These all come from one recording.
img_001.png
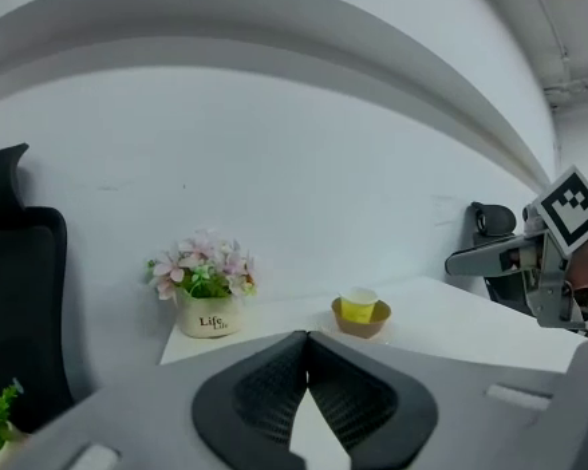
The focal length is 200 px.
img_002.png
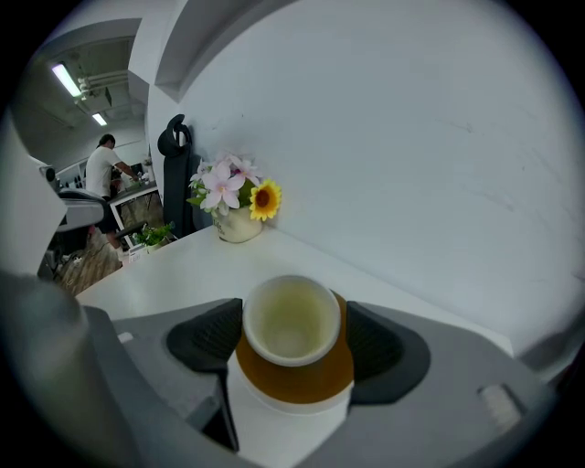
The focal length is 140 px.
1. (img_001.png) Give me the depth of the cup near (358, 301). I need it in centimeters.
35.8cm
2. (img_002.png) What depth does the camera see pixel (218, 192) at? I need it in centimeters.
19.6cm
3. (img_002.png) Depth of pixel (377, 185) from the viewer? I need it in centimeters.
17.9cm
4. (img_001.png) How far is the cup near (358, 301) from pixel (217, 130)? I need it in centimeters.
46.6cm
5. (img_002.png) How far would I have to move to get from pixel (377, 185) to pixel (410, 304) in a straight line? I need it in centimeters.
20.4cm
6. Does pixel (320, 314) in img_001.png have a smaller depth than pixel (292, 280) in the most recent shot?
No
